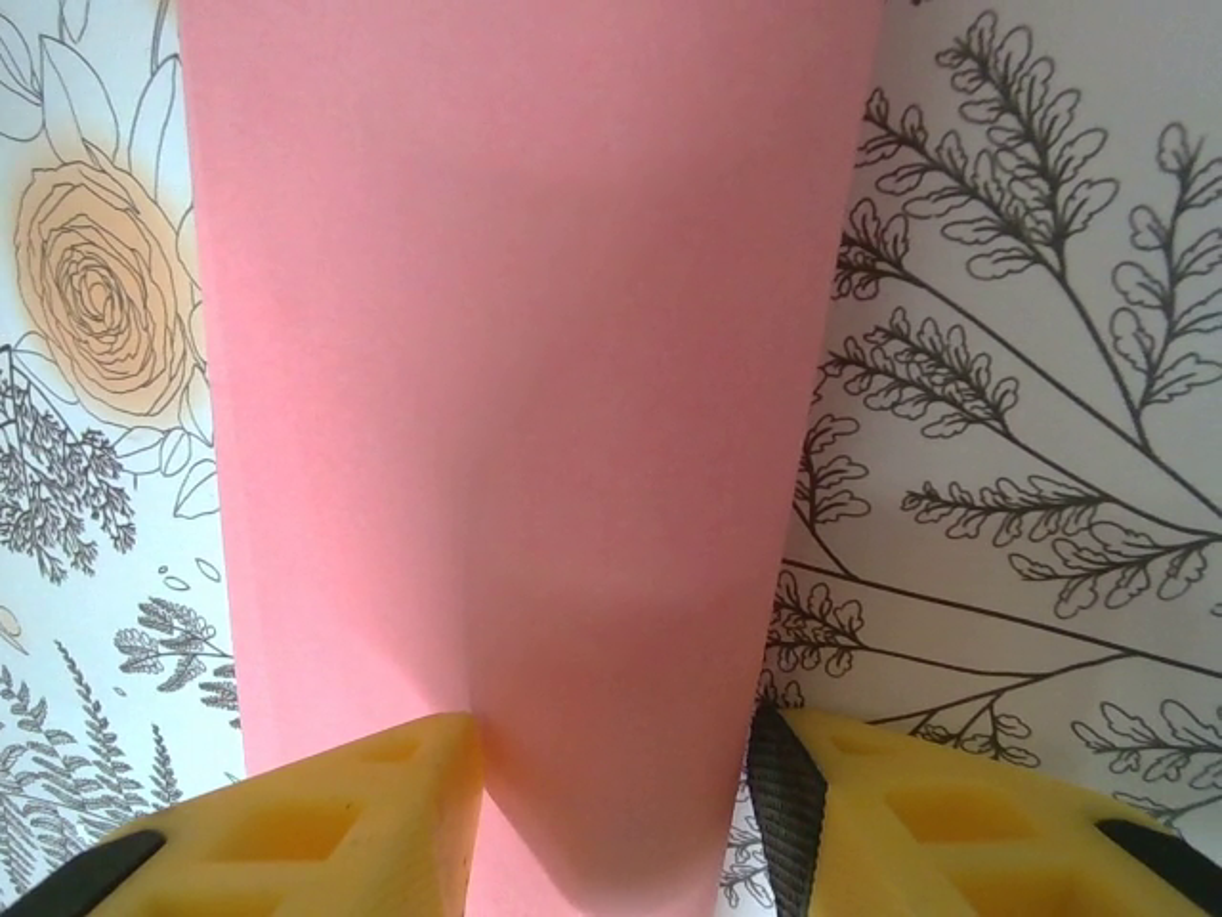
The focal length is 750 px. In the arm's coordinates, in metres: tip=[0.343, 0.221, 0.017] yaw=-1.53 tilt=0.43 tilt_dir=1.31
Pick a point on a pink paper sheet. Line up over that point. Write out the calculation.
Pink paper sheet: at (520, 239)
Spot straight below the gripper: (628, 738)
Offset right in the image ≈ -0.013 m
Offset up in the image ≈ 0.061 m
Image right, in the arm's axes = (cos(yaw), sin(yaw)) = (cos(-1.53), sin(-1.53)) = (0.041, -0.999)
Image up, in the arm's axes = (-sin(yaw), cos(yaw)) = (0.999, 0.041)
Move = offset right * image right + offset up * image up = -0.013 * (0.041, -0.999) + 0.061 * (0.999, 0.041) = (0.060, 0.015) m
Goal = tip + move = (0.343, 0.221) + (0.060, 0.015) = (0.403, 0.236) m
Distance to move = sqrt(0.060^2 + 0.015^2) = 0.062 m
Lined up to begin with (within 0.02 m)? 0.062 >= 0.02, so no
